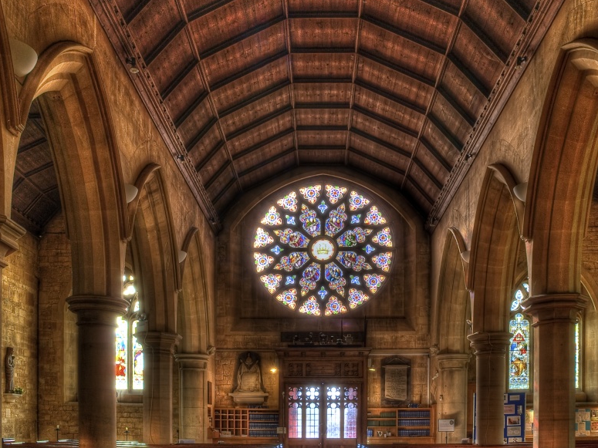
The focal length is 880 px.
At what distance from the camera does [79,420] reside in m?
12.1

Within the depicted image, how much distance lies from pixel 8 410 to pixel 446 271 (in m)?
10.3

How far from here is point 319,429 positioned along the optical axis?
21.8 meters

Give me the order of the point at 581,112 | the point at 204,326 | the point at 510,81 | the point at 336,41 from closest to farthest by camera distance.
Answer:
the point at 581,112
the point at 510,81
the point at 336,41
the point at 204,326

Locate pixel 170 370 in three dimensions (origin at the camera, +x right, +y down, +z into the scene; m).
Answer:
(-2.51, 2.87, 17.24)

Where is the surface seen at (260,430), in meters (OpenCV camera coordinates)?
(-0.97, 5.19, 22.05)

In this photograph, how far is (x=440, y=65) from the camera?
622 inches

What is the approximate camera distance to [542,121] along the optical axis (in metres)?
11.4

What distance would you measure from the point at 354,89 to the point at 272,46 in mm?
2813

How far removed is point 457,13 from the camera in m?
13.9

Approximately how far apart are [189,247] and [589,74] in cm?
1070

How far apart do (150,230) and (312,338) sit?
765 cm

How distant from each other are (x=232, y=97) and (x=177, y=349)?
20.8 ft

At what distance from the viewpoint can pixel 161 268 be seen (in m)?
16.6

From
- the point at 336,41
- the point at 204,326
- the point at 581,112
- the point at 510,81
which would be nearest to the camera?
the point at 581,112

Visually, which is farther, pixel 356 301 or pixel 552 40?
pixel 356 301

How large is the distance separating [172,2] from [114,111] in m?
2.18

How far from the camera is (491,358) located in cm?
1590

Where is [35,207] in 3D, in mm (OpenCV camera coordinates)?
(-6069, -392, 20339)

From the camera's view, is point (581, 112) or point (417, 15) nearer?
point (581, 112)

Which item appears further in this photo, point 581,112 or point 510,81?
point 510,81

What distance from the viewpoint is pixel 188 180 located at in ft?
60.7

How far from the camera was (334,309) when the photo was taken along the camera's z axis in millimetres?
23132
